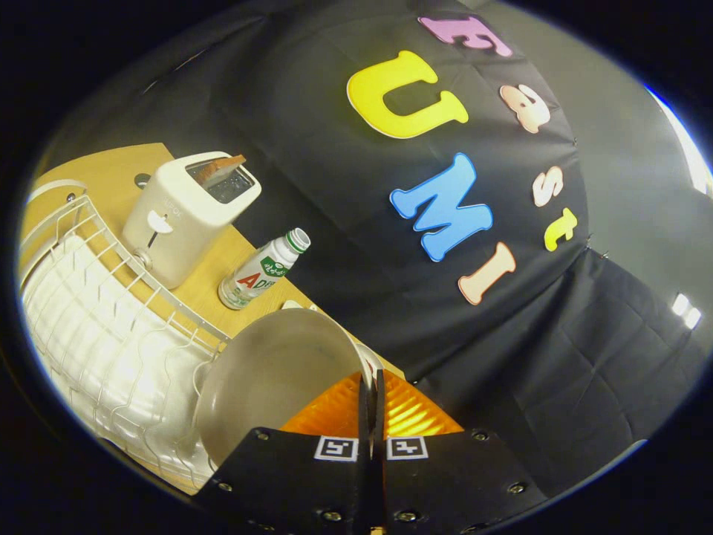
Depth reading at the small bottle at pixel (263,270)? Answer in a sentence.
The distance from the camera to the small bottle at pixel (263,270) is 12.9 inches.
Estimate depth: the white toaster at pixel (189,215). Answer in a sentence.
The estimated depth of the white toaster at pixel (189,215) from the camera is 8.2 inches.
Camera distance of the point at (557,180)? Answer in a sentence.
Judging by eye, the point at (557,180) is 27.4 inches from the camera.
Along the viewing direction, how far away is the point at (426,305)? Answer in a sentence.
The point at (426,305) appears at a camera distance of 35.5 inches.
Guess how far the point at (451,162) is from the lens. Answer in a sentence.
The estimated depth of the point at (451,162) from the camera is 25.0 inches.
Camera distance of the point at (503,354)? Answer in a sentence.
The point at (503,354) has a depth from the camera of 34.5 inches.
